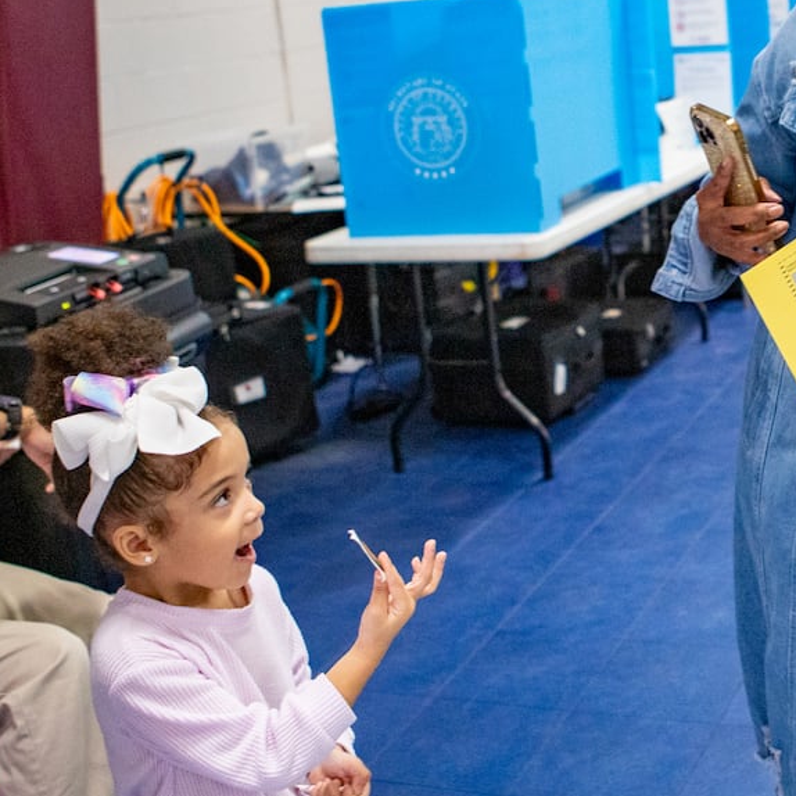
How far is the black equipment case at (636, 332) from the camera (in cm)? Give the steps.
Edges: (636, 296), (636, 376)
Real size: about 28.9 cm
Apparent size = 376 - 296 = 80 px
Focal length: about 1330 px
Distance = focal length * real size / apparent size = 1330 * 28.9 / 80 = 480.5 cm
